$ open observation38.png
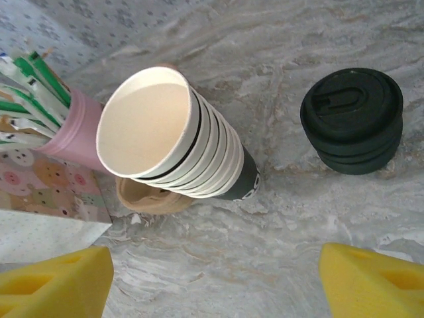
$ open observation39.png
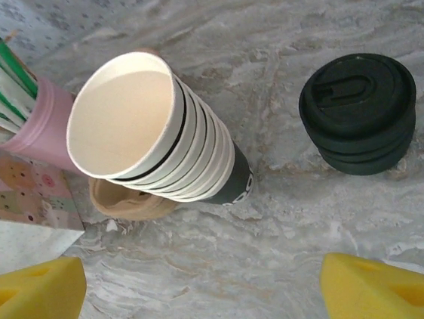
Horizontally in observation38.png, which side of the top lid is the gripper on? Left.
